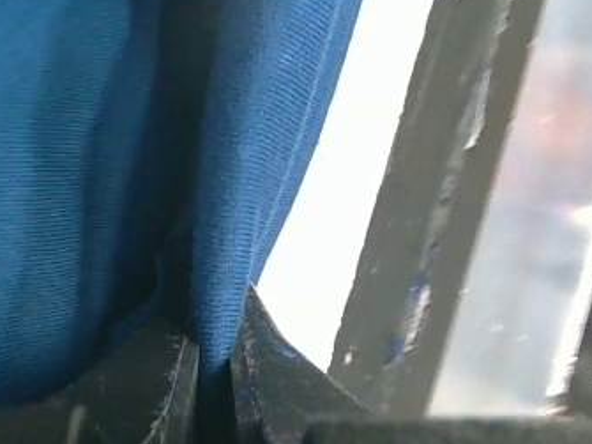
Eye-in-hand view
How far does the camera sit from the spot at pixel (465, 73)?
=> Roughly 29.2 centimeters from the viewpoint.
how far away is the spot at pixel (242, 398) from the camera in this shot
=> About 9.3 centimeters from the camera.
What is the depth value of the spot at pixel (587, 381)?
=> It's about 91.3 centimeters away.
What depth does the camera see the spot at pixel (315, 176) at?
=> I'd say 19.9 centimeters.
How far from the camera would you say the spot at pixel (239, 61) is?
=> I'd say 11.7 centimeters.
